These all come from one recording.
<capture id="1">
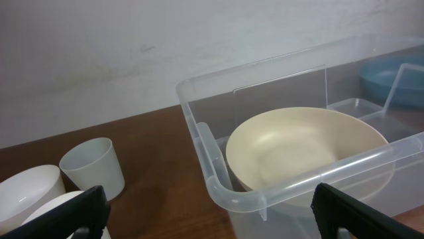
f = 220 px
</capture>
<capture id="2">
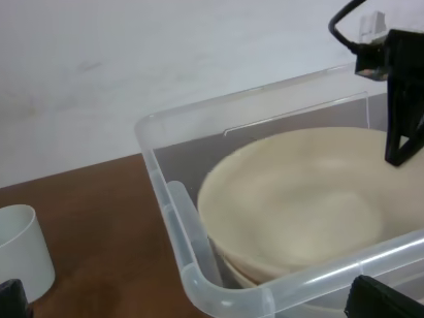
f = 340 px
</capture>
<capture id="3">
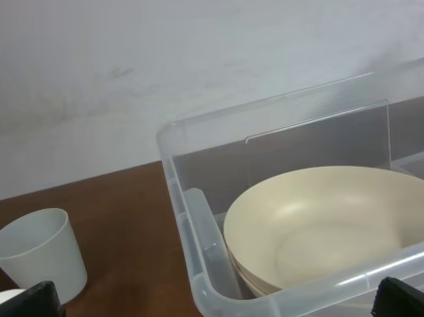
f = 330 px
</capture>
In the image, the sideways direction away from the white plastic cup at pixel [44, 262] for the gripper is right.
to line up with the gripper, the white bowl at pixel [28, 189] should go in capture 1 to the right.
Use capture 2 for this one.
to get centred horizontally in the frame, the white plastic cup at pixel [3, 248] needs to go right.
